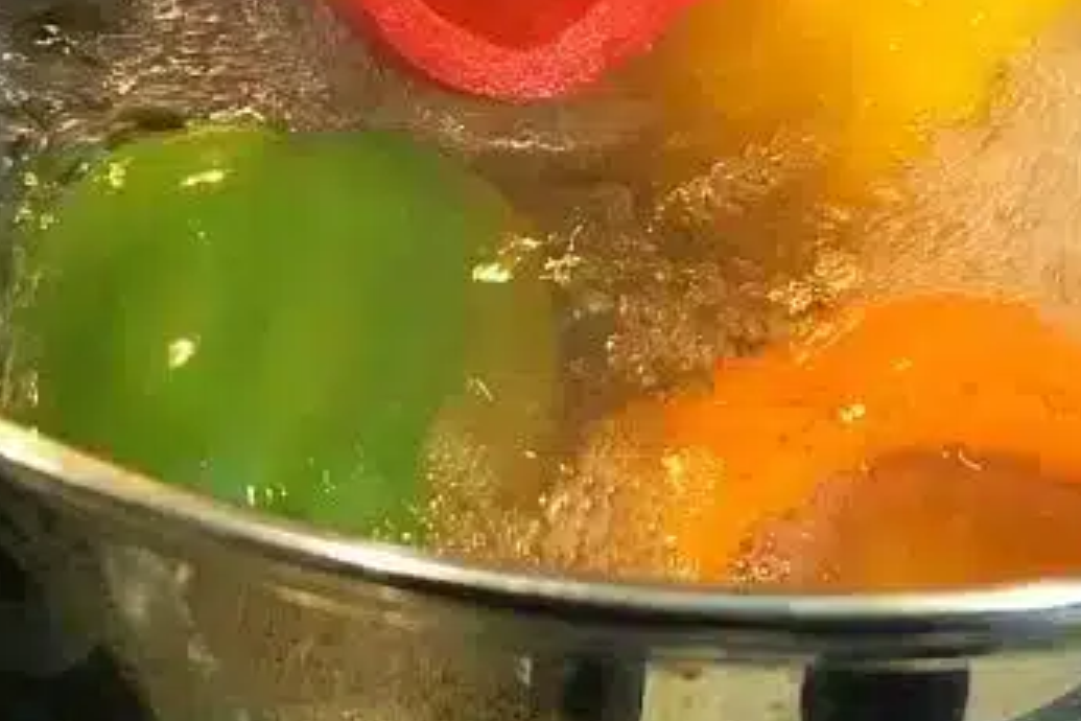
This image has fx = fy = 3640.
Q1. Give me the depth of the green bell pepper at pixel x=283, y=321. [cm] Return JSON.
A1. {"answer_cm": 47.9}

Q2. Quick one: depth of the orange bell pepper at pixel x=954, y=415, in cm? Return JSON.
A2. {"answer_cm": 47.2}

